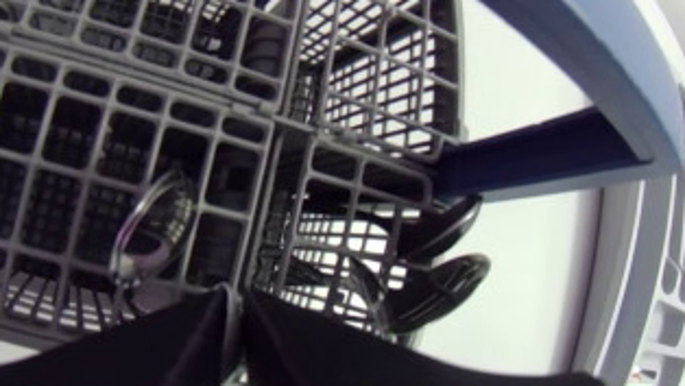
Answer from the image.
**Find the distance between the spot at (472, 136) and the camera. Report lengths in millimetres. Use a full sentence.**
The estimated depth of the spot at (472, 136) from the camera is 339 mm.

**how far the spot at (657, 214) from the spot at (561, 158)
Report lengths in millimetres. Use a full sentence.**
Measured in 3D, the distance from the spot at (657, 214) to the spot at (561, 158) is 417 mm.

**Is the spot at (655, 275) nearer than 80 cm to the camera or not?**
yes

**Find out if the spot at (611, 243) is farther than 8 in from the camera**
yes

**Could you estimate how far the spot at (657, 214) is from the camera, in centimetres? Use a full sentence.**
The z-distance from the camera to the spot at (657, 214) is 42.9 cm.

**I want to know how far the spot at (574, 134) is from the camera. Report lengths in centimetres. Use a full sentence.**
The camera sees the spot at (574, 134) at a depth of 11.0 cm.

